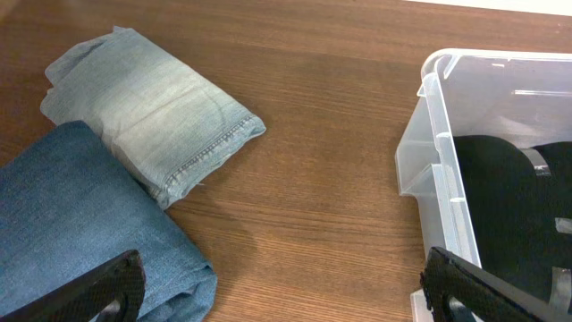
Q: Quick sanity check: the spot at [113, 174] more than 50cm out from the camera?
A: No
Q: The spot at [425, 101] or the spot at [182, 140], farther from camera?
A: The spot at [182, 140]
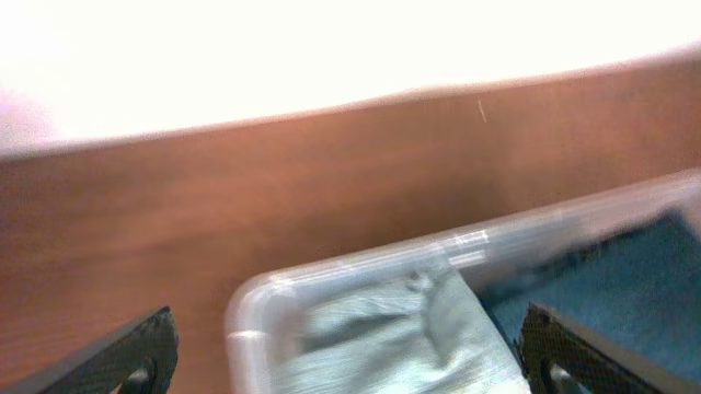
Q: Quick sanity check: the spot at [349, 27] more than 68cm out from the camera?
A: No
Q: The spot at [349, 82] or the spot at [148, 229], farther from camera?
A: The spot at [349, 82]
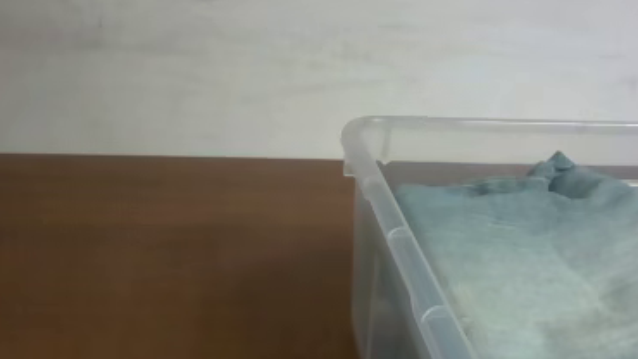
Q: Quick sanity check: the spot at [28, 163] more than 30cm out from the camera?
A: Yes
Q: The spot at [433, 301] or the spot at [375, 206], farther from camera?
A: The spot at [375, 206]
